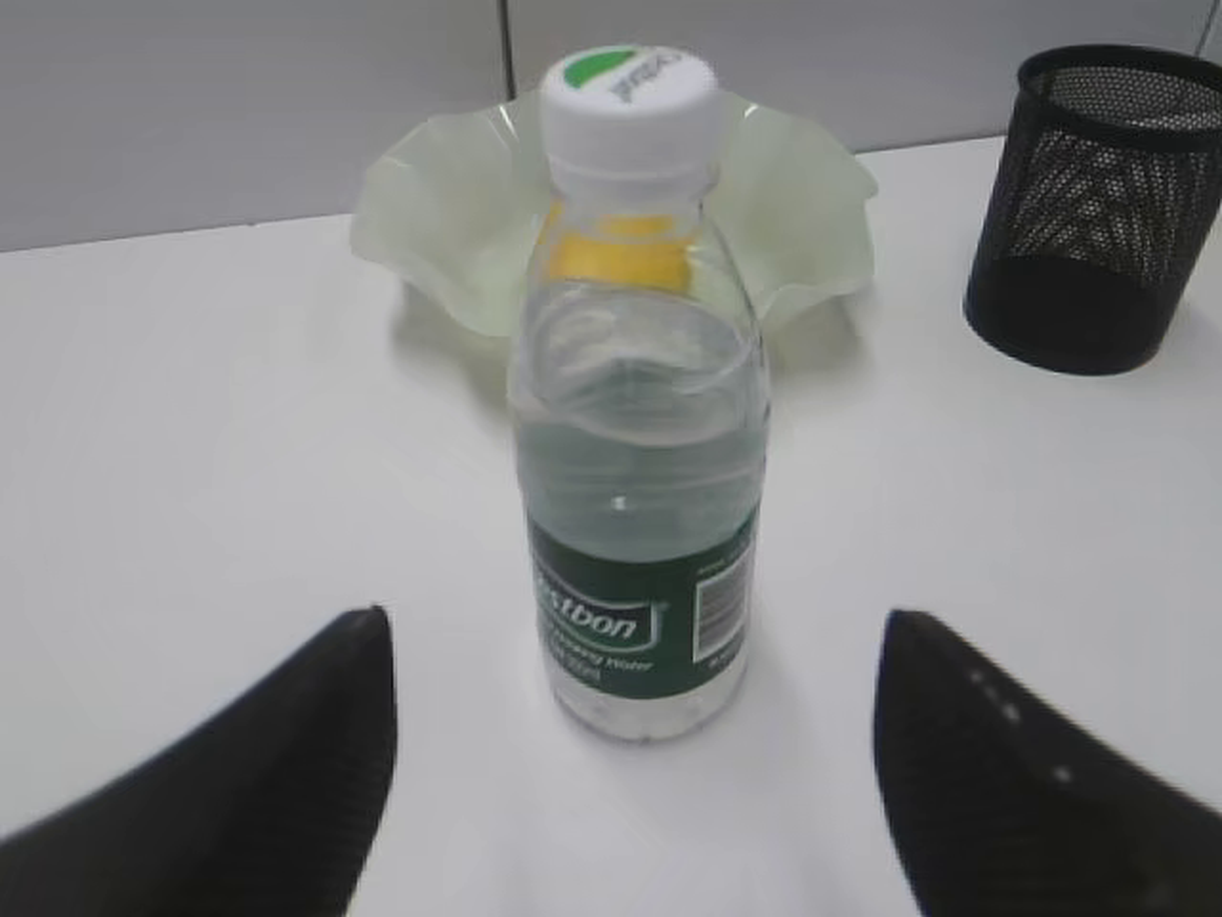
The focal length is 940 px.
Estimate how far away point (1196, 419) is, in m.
0.353
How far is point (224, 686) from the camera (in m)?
0.273
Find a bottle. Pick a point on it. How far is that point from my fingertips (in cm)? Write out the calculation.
Where the fingertips would meet: pixel (628, 674), depth ≈ 12.0 cm
Bottle: pixel (638, 371), depth ≈ 18.2 cm
Ahead = object depth - fingertip depth = 18.2 - 12.0 = 6.2 cm
Right of the fingertips ≈ 0.3 cm
Down from the fingertips ≈ -4.3 cm
Total distance = √(ahead² + right² + down²) = √(6.2² + 0.3² + (-4.3)²) = 7.6 cm
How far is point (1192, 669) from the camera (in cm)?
27.2
